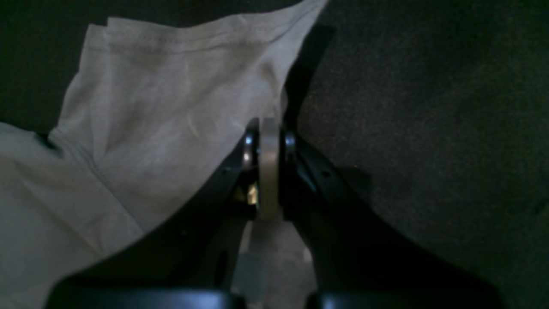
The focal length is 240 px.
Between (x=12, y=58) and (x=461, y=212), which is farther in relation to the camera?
(x=12, y=58)

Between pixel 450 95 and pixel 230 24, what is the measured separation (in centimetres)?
12.8

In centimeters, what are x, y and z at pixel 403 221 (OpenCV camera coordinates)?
(7.3, 3.8, 13.3)

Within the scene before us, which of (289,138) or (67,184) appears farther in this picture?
(67,184)

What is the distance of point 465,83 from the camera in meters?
0.125

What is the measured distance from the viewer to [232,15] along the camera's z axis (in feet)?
0.450

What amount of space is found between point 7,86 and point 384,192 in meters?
0.287

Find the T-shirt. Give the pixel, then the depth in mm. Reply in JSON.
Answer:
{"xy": [171, 107], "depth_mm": 144}

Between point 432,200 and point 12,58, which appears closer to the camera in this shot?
point 432,200

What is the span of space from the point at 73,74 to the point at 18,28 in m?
0.065

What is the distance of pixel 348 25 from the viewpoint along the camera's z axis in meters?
0.134

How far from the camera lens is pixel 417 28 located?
12.8 cm

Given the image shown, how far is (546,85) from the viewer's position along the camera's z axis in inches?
4.66

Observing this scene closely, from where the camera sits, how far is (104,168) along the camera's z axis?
6.01 inches

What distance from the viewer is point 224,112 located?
137 millimetres

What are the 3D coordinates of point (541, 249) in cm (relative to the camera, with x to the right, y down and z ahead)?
(14.2, 5.0, 12.2)

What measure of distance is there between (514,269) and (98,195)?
0.824 ft

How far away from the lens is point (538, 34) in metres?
0.118
